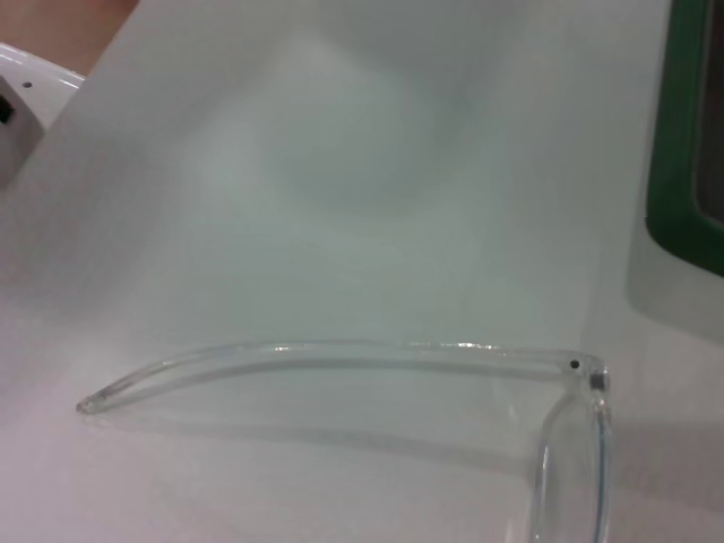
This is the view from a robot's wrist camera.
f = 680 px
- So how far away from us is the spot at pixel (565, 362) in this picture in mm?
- 230 millimetres
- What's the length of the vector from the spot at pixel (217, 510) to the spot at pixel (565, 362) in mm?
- 121 millimetres
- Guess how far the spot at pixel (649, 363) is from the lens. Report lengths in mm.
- 232 millimetres
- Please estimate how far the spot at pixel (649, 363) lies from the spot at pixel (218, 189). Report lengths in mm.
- 157 millimetres
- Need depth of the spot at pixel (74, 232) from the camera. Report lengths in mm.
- 228 millimetres
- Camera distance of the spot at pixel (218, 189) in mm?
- 236 millimetres
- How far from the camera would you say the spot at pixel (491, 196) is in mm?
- 243 millimetres
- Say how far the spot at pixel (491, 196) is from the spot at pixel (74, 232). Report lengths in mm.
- 142 millimetres
